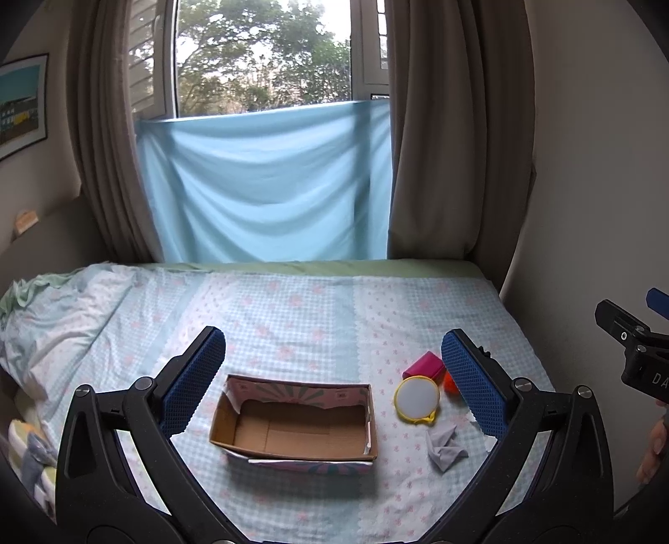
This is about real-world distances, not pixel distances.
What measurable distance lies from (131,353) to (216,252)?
76.1 centimetres

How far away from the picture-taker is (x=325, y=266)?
101.0 centimetres

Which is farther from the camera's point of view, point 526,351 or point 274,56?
point 274,56

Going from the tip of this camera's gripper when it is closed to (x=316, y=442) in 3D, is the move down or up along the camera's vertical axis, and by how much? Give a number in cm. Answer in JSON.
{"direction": "down", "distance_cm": 36.6}

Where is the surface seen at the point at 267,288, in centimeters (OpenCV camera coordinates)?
(-24.2, 11.4, 89.3)

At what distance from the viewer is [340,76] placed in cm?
88.1

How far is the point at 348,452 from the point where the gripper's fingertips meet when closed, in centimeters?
48.0

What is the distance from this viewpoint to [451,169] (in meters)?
0.804

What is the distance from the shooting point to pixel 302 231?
1.211 m

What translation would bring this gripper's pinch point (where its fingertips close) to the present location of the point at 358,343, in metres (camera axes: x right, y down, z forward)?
(0.065, 0.208, 0.561)

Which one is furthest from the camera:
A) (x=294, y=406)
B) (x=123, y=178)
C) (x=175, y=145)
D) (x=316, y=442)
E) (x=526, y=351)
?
(x=175, y=145)

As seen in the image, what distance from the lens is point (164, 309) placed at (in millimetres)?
798

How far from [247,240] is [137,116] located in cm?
92.6

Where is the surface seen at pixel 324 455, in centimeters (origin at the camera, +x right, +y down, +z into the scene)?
(-2.3, 41.7, 42.1)

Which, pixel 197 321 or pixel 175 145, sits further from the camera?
pixel 175 145

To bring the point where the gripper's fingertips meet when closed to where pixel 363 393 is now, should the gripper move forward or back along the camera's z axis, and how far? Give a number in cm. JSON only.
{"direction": "forward", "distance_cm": 36.3}

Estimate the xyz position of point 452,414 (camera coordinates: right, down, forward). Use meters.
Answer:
(0.275, 0.372, 0.477)

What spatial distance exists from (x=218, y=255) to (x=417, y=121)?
114.9 cm

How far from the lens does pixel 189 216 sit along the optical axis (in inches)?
46.34

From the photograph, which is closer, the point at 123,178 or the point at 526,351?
the point at 526,351

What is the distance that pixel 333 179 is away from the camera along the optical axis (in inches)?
42.72

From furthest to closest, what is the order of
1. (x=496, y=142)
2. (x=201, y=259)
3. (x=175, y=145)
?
(x=201, y=259) > (x=175, y=145) > (x=496, y=142)

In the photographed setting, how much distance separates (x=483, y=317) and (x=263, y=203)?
1.016m

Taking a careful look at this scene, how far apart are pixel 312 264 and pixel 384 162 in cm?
52.8

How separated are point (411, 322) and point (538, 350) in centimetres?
56.3

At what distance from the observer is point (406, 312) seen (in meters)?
0.776

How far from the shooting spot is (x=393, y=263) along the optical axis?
3.305 feet
